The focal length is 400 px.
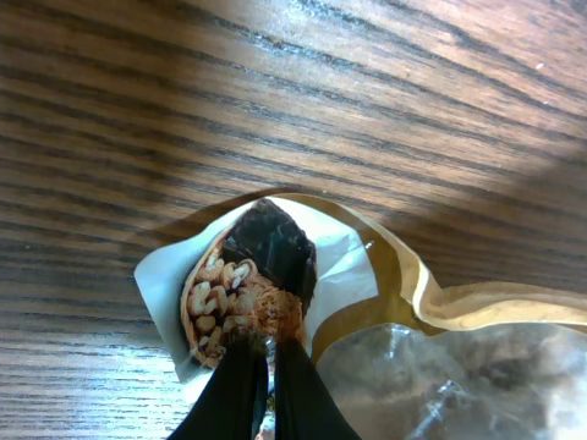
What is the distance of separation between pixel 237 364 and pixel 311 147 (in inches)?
1.78

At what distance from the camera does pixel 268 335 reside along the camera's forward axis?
0.083 m

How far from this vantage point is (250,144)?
7.3 centimetres

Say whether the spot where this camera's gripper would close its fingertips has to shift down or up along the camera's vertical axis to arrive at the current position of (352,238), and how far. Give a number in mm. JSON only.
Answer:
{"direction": "up", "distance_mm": 30}

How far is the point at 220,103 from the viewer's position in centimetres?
6.8

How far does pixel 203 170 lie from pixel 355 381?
2.48 inches

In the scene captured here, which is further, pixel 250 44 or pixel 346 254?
pixel 346 254

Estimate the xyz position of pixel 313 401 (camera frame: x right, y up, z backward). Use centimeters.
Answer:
(0.3, -3.0, -6.5)

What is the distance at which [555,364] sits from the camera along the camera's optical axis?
118mm

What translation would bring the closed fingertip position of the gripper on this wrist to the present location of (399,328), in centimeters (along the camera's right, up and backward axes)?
(3.5, 0.8, -0.3)

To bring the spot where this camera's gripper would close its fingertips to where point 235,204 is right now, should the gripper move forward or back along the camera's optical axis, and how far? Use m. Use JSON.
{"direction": "back", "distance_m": 0.017}

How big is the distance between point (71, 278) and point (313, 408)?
0.052 m

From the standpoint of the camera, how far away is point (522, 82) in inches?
3.29

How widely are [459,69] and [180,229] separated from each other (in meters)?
0.062

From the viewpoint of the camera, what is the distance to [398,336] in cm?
9.8

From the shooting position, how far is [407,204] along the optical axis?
0.291 ft

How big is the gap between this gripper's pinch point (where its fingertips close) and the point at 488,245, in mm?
64

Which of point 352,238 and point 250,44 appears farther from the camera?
point 352,238

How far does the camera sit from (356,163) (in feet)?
0.266

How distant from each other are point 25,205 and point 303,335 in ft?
0.201

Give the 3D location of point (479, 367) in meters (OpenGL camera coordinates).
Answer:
(0.049, -0.039, -0.109)

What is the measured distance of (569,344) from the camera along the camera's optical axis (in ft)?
0.386

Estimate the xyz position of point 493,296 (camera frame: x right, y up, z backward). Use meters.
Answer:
(0.049, -0.019, -0.102)
